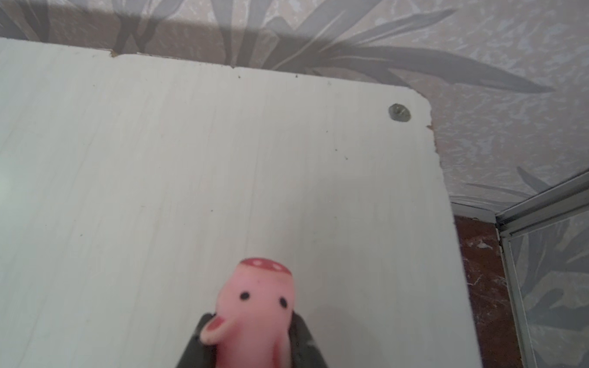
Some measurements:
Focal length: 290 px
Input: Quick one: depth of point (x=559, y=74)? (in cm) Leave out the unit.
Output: 35
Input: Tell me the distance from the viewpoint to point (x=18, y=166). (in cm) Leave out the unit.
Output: 13
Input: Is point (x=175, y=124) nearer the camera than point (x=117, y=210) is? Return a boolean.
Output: false
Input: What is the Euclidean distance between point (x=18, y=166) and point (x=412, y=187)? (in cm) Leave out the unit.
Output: 20
